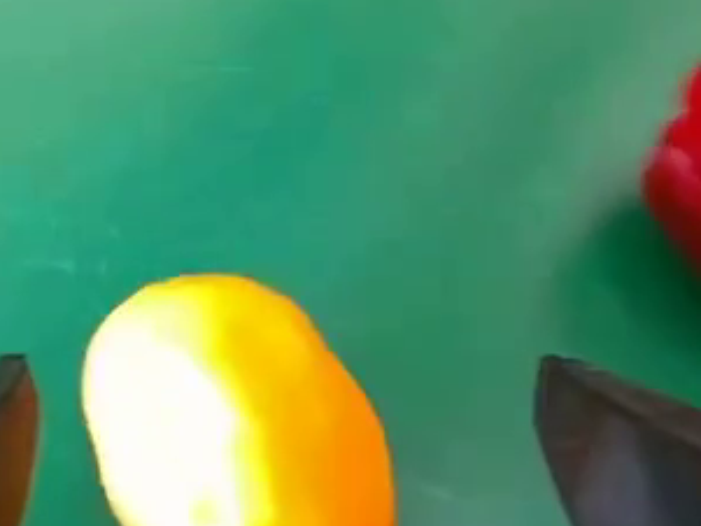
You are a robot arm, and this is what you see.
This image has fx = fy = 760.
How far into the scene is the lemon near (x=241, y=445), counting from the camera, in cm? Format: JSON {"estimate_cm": 12.3}
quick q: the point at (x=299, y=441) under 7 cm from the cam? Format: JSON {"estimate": false}
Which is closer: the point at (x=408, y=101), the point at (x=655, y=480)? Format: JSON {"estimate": "point at (x=655, y=480)"}
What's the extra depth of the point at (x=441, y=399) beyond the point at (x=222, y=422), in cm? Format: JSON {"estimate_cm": 7.7}
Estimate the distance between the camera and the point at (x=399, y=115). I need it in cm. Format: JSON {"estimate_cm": 24.8}
